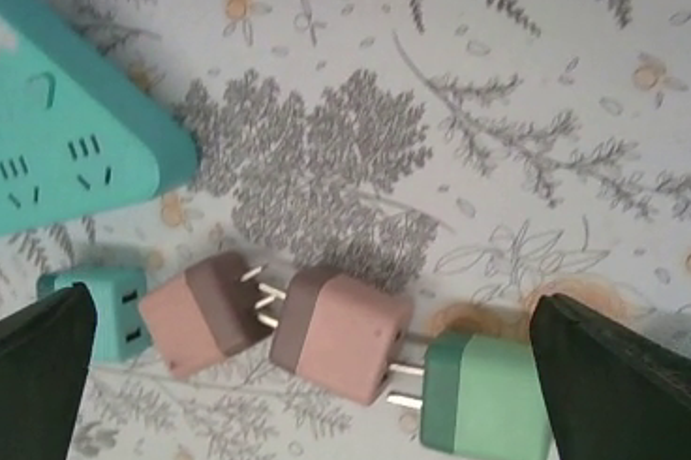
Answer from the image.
[request] Suppose I mirror this picture across its vertical axis. Would the teal plug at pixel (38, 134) then appear on the right or left?
[reply] Right
[request] Pulling the teal plug toward the side edge of the photo it's farthest from: left or right?
[reply] Right
